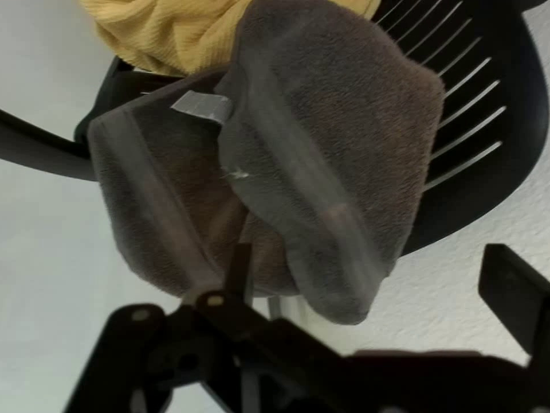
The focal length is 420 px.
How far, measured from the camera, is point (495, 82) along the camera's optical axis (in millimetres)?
404

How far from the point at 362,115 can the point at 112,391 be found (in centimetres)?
33.6

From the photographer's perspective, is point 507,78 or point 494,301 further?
point 507,78

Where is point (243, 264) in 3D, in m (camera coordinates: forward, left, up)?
(0.137, 0.010, -0.019)

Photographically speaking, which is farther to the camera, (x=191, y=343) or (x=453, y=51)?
(x=453, y=51)

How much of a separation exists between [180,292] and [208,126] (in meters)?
0.193

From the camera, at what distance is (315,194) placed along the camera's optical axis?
400 mm

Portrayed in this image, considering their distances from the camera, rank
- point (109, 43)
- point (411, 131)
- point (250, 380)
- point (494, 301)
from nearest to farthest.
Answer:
point (250, 380), point (494, 301), point (411, 131), point (109, 43)

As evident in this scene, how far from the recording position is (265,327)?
98 millimetres

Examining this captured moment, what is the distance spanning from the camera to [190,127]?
502mm

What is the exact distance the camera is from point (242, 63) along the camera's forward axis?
464 mm

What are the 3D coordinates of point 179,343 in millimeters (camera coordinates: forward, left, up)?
(111, 25, -36)

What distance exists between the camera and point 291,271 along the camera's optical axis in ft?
1.453

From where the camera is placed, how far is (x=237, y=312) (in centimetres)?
11.0

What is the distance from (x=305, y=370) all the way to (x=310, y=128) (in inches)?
13.05

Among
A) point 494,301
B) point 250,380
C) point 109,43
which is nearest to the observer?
point 250,380

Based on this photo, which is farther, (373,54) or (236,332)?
(373,54)

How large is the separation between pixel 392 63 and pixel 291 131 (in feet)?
0.355

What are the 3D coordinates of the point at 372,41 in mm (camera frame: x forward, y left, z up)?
(369, -86, 146)

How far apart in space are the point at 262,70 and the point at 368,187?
0.532ft

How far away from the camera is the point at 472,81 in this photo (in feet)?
1.378

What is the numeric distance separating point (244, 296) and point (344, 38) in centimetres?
31.3

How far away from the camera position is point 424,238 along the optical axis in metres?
0.459
